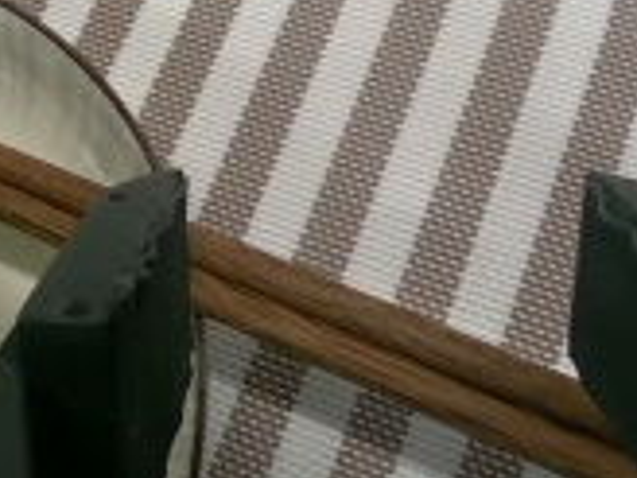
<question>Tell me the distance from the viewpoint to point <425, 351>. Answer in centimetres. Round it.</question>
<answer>13 cm</answer>
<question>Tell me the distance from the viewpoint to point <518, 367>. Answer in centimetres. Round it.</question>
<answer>13 cm</answer>
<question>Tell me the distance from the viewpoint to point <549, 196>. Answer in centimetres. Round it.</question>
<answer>18 cm</answer>
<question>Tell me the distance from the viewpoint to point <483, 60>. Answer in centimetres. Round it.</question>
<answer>18 cm</answer>
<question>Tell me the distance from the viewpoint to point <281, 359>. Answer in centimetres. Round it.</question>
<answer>17 cm</answer>
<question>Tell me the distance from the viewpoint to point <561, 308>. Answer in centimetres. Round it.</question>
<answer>17 cm</answer>
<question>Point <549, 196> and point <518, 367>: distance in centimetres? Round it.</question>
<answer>6 cm</answer>
